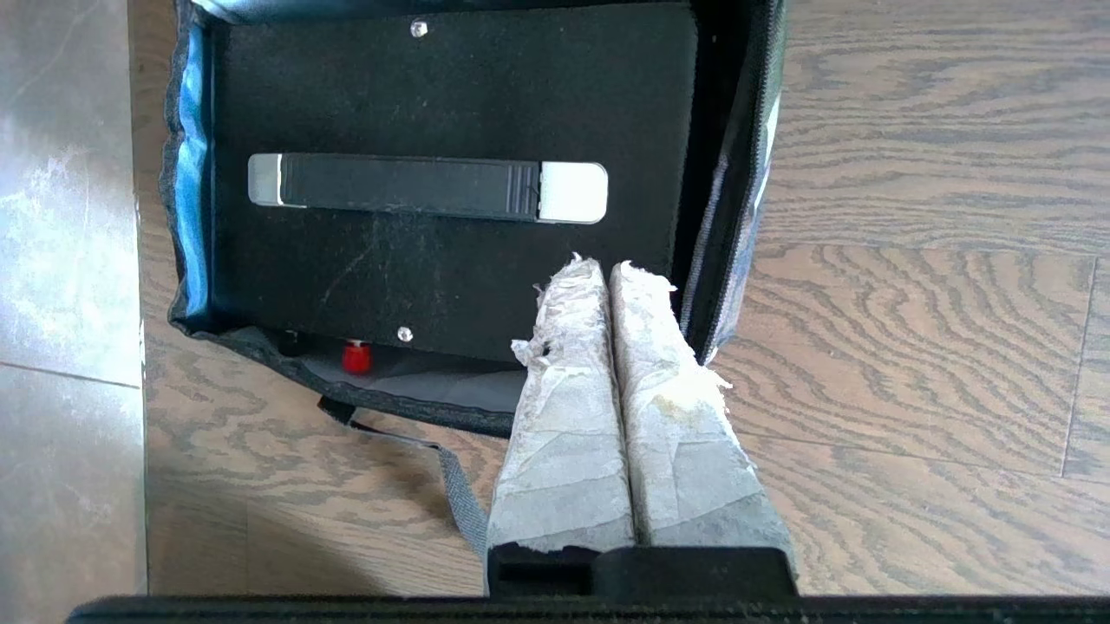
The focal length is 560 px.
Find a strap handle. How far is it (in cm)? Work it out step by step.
Position in the image: (408, 185)
Opposite edges: (426, 214), (428, 158)
Size in pixels = √((428 - 426)² + (214 - 158)²) = 56 px
Actual size ≈ 2.5 cm
Distance = focal length × actual size / size in pixels = 560 × 2.5 / 56 = 25.0 cm
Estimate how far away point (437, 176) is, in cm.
25.1
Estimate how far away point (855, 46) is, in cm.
33.6
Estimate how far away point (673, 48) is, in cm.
23.2
